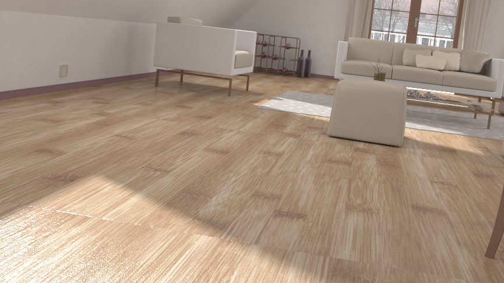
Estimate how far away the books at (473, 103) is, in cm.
492.8
